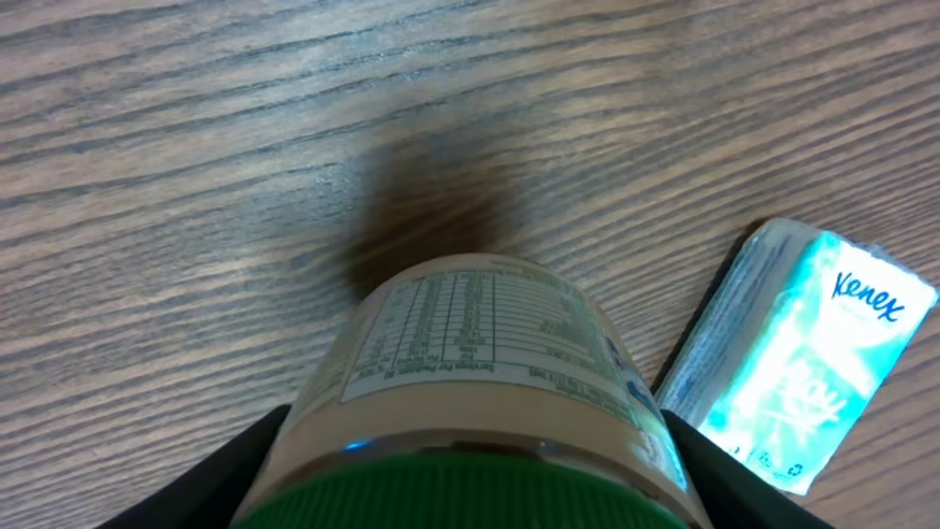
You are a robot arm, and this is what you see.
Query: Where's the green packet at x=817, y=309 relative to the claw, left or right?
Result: right
